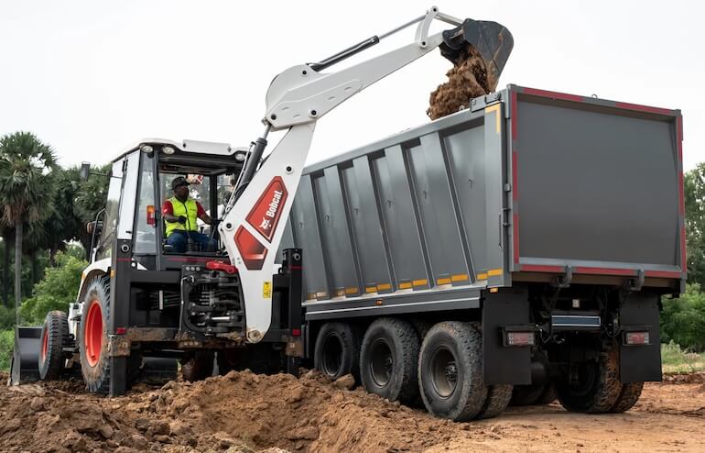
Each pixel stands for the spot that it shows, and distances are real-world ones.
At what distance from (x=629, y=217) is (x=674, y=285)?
1.02 m

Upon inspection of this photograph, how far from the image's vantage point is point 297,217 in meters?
13.3

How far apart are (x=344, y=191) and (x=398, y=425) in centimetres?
415

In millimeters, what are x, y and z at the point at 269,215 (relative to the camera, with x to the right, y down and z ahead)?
(-912, -126, 10156)

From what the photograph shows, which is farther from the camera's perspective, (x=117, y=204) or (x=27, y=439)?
(x=117, y=204)

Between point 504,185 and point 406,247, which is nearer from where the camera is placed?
point 504,185

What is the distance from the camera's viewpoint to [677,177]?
991cm

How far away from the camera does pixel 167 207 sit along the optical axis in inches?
418

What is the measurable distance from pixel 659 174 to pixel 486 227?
217cm

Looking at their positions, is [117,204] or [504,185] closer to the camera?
[504,185]

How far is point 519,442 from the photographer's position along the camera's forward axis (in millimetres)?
7820

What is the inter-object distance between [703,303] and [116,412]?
81.5ft

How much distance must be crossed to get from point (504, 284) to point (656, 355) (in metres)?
2.37

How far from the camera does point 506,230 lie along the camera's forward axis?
29.0 feet

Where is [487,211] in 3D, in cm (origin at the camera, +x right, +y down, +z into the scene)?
(132, -15, 905)

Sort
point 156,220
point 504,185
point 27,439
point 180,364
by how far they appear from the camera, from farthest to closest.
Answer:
point 180,364 > point 156,220 > point 504,185 > point 27,439

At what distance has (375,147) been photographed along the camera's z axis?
11023mm

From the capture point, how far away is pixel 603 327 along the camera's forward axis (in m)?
9.66

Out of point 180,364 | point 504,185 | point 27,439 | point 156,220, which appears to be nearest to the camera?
point 27,439

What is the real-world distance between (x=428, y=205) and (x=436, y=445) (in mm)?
3107

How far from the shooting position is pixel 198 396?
8.91m

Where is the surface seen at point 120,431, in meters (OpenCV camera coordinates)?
(-1.77, 1.56, 7.04)

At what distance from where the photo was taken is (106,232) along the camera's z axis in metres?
11.5
